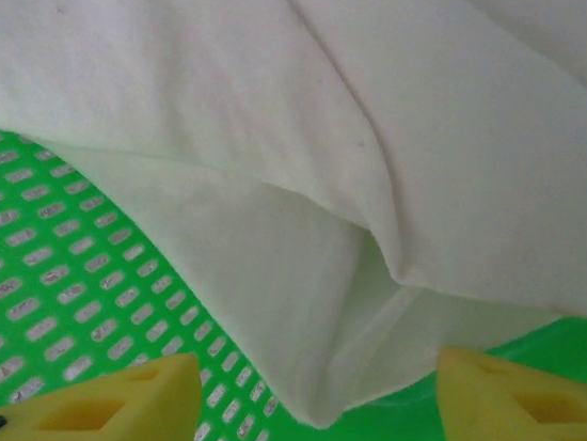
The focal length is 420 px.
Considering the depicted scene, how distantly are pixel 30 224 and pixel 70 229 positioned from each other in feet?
0.036

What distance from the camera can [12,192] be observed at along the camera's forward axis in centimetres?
13.0

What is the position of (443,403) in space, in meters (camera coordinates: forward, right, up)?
(0.090, 0.033, -0.040)

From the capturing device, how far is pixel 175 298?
0.145 metres

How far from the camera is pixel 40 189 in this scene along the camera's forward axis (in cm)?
13.5

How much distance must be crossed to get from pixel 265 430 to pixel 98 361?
0.195ft

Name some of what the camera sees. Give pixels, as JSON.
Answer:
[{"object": "cream t-shirt", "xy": [398, 115]}]

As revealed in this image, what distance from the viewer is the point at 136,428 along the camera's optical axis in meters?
0.065

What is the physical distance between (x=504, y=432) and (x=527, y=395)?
0.037 ft

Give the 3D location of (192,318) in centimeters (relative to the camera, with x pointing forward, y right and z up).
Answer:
(14.5, -3.4, -3.4)

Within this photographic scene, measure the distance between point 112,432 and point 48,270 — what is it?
80mm

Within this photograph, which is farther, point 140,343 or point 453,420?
point 140,343

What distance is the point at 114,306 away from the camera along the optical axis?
13.2 centimetres

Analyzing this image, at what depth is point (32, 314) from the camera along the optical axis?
11.8cm

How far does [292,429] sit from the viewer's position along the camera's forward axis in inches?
5.88

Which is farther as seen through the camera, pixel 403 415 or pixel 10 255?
pixel 403 415

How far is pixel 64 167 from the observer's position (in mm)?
144

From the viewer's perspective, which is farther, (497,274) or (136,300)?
(136,300)
